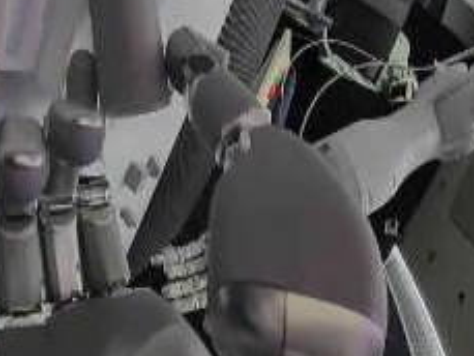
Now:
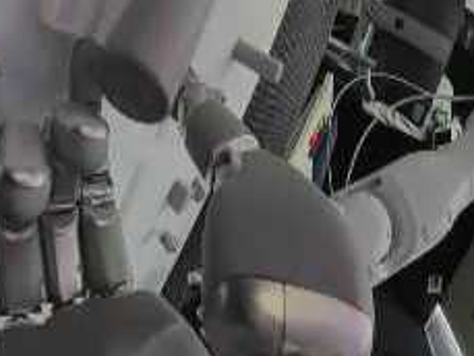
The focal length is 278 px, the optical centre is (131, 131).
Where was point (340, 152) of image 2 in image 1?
[300, 103]
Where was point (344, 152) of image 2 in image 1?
[304, 103]
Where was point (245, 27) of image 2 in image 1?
[194, 16]
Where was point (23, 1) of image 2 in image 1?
out of view
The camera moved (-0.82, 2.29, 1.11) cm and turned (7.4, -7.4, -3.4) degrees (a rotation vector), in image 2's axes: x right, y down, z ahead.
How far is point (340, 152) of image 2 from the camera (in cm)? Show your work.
Same point in image 1: (300, 103)
Lens distortion: too large to triangulate
Depth ≈ 166.2 cm
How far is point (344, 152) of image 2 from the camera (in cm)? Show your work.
Same point in image 1: (304, 103)
Lens distortion: too large to triangulate
Depth ≈ 164.9 cm
